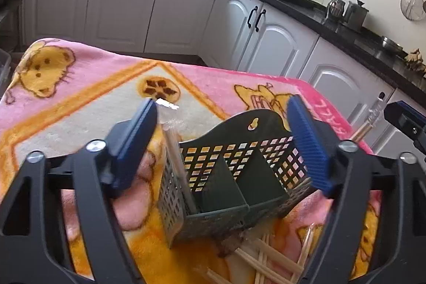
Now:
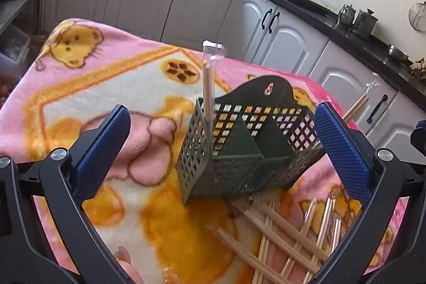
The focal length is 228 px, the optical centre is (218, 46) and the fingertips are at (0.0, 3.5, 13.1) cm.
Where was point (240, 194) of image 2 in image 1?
[230, 232]
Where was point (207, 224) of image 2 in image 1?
[195, 267]
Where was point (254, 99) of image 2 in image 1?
[237, 136]
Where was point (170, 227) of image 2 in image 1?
[156, 273]
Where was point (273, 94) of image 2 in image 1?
[258, 128]
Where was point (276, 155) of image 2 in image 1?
[263, 199]
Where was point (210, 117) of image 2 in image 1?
[181, 172]
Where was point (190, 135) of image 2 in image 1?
[167, 175]
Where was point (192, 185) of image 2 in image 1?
[175, 231]
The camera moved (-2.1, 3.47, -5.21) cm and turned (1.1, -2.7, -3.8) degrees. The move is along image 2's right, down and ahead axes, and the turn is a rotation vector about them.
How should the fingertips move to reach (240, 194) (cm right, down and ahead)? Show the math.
Match in image 1: (230, 232)
Lens distortion: too large to triangulate
Depth by eye ≈ 26.2 cm
Right of the camera ≈ 3.0 cm
Down from the camera ≈ 20.3 cm
Offset = (right, down, depth) − fingertips = (3.0, 20.3, 26.2) − (0.0, 3.5, 13.1) = (3.0, 16.8, 13.1) cm
Between the fingers? no
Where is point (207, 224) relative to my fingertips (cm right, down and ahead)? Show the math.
Match in image 1: (195, 267)
Lens distortion: too large to triangulate
Depth by eye ≈ 21.2 cm
Right of the camera ≈ -1.4 cm
Down from the camera ≈ 21.4 cm
Offset = (right, down, depth) − fingertips = (-1.4, 21.4, 21.2) − (0.0, 3.5, 13.1) = (-1.4, 17.9, 8.1) cm
Between the fingers? no
